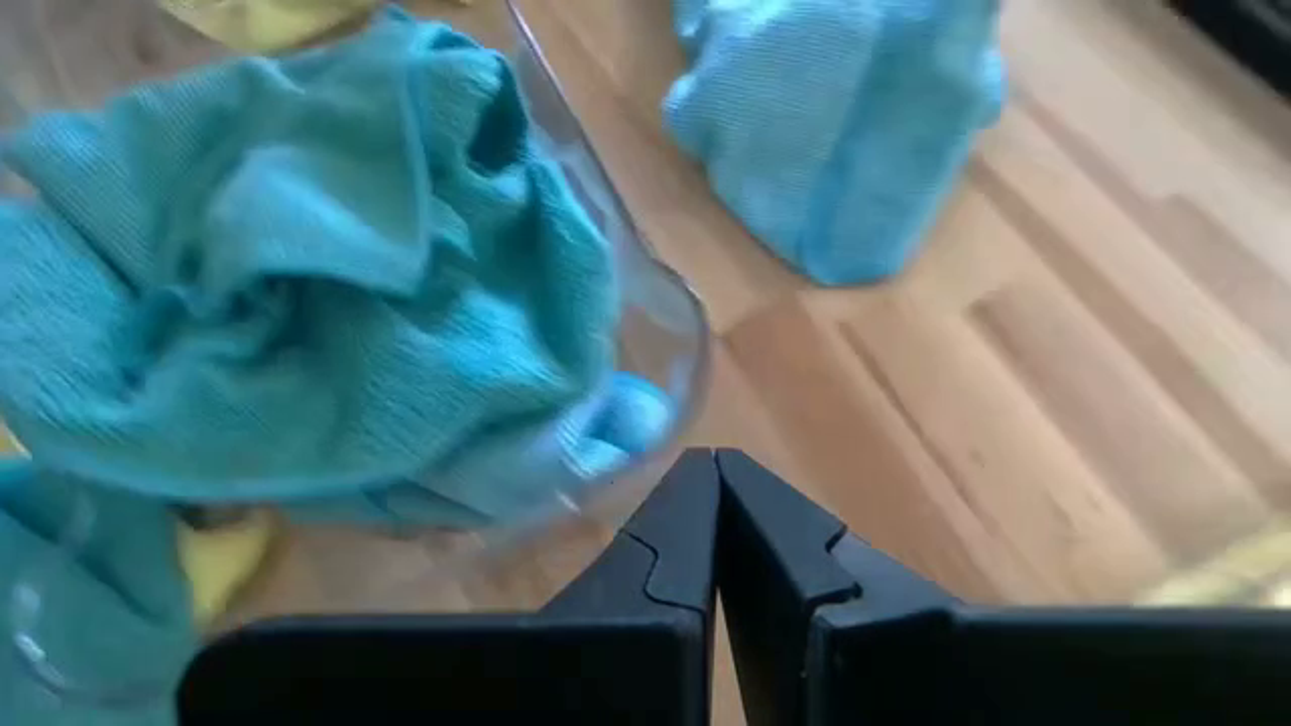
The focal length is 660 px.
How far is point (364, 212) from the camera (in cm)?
19.8
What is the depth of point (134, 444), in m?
0.179
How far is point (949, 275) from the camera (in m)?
0.273
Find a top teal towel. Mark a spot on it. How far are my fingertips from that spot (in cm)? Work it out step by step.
Where the fingertips would meet: pixel (721, 477), depth: about 10.9 cm
Top teal towel: pixel (832, 103), depth: about 25.8 cm
Ahead = object depth - fingertip depth = 25.8 - 10.9 = 14.9 cm
Right of the fingertips: about 5.8 cm
Down from the fingertips: about -12.2 cm
Distance = sqrt(ahead^2 + right^2 + down^2) = sqrt(14.9^2 + 5.8^2 + (-12.2)^2) = 20.1 cm
